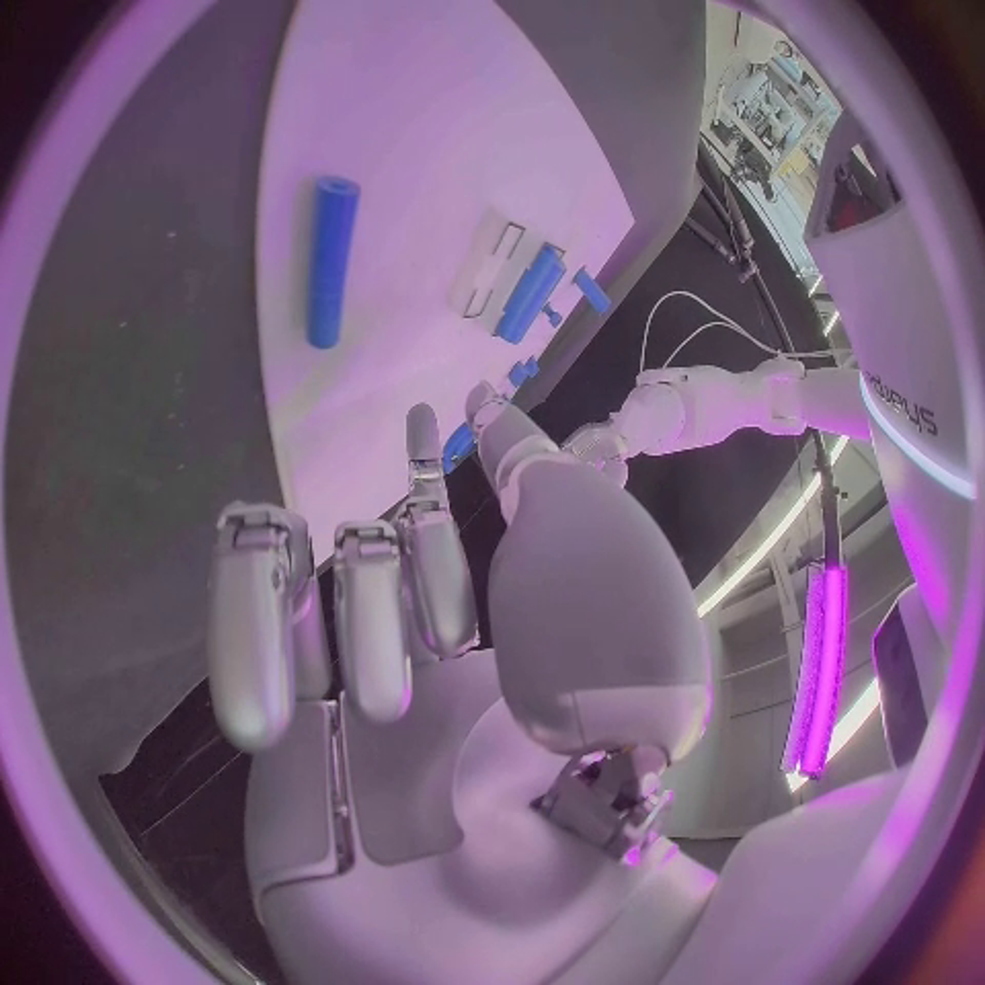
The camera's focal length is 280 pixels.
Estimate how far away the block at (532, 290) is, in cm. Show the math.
Actual span ~ 6.4 cm
Edges: (504, 339), (557, 250)
Span in pixels = sqrt((557 - 504)**2 + (339 - 250)**2) = 104 px
Depth = focal length * actual span / span in pixels = 280 * 6.4 / 104 = 17.2 cm
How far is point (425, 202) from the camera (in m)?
0.090
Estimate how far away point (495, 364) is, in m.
0.281
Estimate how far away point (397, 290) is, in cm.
11.8
